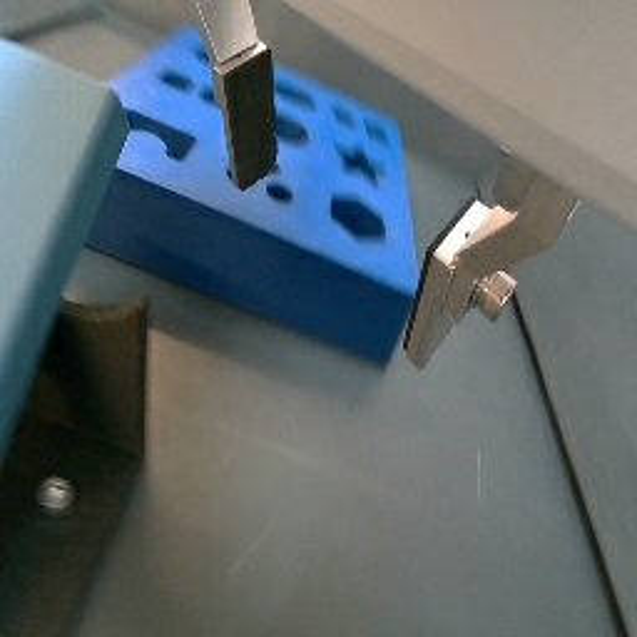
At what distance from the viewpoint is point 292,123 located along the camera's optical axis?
33.3cm

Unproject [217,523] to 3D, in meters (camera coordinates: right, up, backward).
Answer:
(-0.042, -0.070, -0.174)

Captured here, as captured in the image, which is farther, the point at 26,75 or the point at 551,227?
the point at 26,75

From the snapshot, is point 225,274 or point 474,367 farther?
point 474,367

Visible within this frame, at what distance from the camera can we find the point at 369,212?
28.2 cm

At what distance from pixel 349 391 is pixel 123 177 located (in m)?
0.16

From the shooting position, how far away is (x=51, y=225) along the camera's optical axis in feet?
0.42

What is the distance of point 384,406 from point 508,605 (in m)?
0.10

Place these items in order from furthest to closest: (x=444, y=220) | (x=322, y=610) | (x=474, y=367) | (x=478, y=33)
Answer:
(x=444, y=220), (x=474, y=367), (x=322, y=610), (x=478, y=33)

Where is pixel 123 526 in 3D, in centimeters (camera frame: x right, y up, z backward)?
(-7.9, -6.6, -16.2)

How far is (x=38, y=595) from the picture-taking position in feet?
0.44

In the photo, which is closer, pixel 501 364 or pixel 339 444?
pixel 339 444

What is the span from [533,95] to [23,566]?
18.6 cm

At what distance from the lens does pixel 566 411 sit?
0.912 ft

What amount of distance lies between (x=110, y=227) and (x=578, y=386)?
1.089 feet

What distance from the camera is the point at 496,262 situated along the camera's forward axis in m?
0.10

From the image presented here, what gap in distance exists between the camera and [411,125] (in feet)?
1.63

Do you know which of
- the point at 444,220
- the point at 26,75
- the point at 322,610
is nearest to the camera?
the point at 26,75

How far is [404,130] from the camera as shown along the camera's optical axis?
499 mm

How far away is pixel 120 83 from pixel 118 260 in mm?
103

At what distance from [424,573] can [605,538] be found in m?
0.12

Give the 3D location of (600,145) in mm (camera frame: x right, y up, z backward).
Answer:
(47, 21, -63)

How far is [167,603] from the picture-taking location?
0.497 ft
